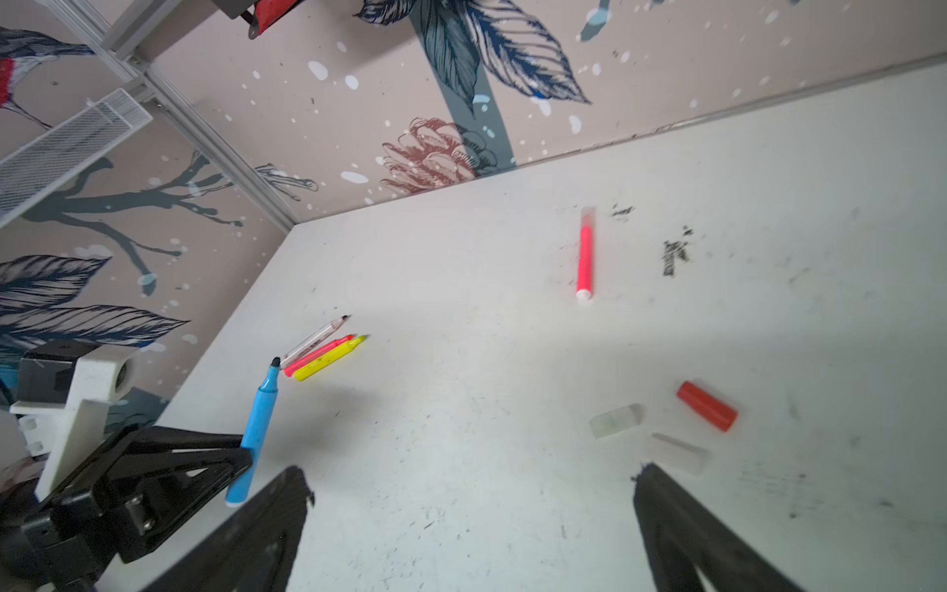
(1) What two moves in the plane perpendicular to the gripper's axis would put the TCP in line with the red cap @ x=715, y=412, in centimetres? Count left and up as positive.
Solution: [-19, -10]
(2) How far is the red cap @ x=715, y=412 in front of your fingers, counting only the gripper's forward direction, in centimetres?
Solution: 12
